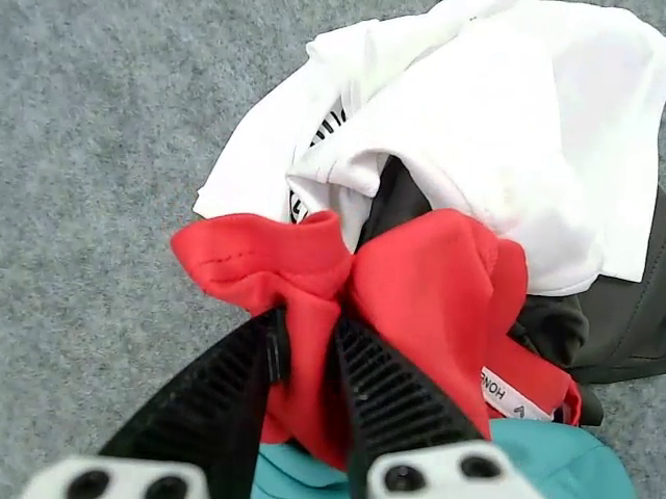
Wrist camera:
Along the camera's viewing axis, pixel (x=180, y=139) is 0.257m out.
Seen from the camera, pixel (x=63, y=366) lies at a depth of 0.242m.
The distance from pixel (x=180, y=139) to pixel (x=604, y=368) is 0.238m.
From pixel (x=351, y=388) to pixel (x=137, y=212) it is 0.185m.
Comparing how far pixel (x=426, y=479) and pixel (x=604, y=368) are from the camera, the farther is pixel (x=604, y=368).
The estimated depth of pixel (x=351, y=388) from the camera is 0.097m.
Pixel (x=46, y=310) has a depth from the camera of 0.241m.
